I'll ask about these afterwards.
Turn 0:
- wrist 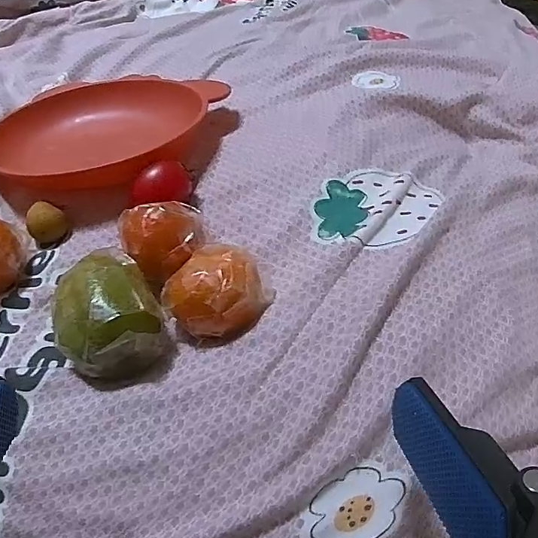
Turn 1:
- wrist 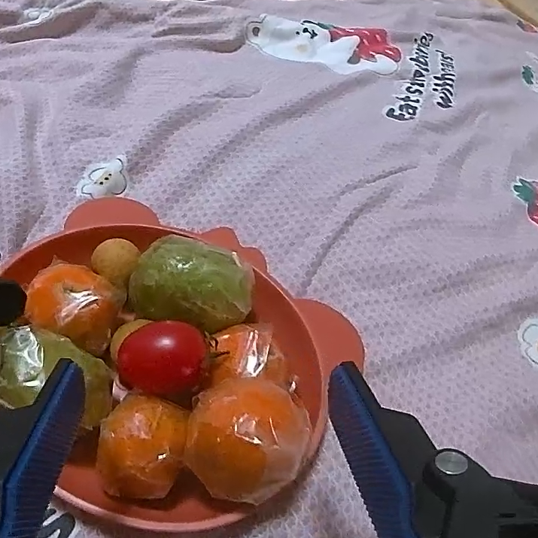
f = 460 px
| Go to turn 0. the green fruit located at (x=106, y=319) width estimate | 0.043 metres |
